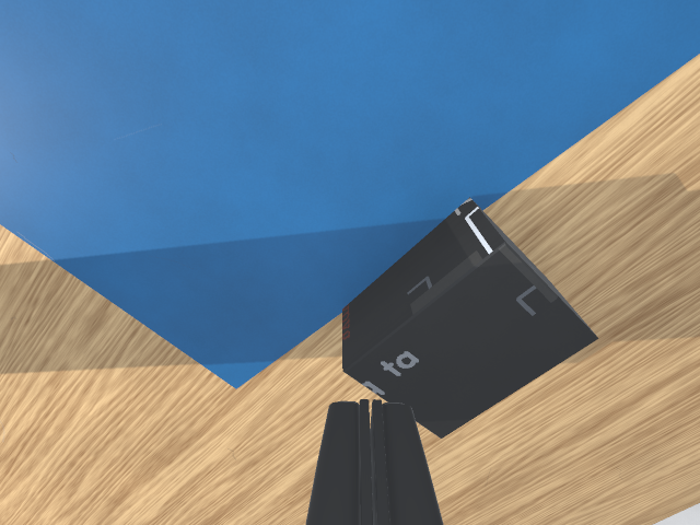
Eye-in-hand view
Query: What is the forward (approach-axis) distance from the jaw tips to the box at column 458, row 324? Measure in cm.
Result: 5.6cm from the fingertips.
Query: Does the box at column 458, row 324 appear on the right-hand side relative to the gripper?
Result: yes
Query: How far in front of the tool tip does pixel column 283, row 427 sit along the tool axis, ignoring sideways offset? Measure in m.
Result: 0.097m forward.
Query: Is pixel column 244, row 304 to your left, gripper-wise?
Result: yes
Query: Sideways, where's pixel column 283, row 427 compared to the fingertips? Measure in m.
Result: Something like 0.046m left.
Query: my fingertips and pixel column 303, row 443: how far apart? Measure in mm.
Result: 177mm, roughly.
